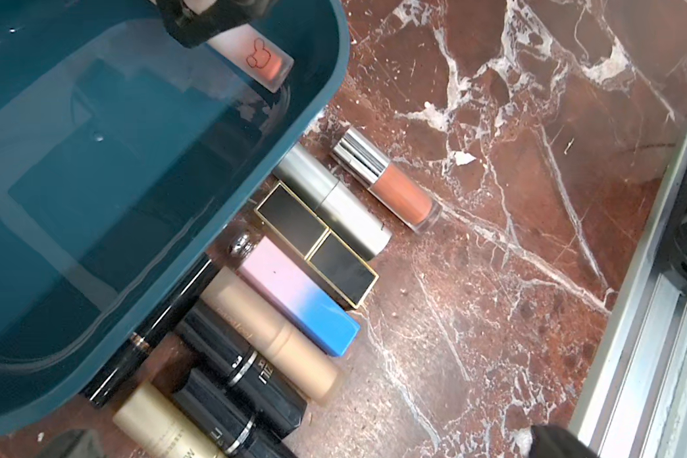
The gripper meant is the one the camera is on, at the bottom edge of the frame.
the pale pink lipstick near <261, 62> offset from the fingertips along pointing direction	19.1 cm
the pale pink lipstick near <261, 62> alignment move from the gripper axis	2.8 cm to the left, 4.0 cm up
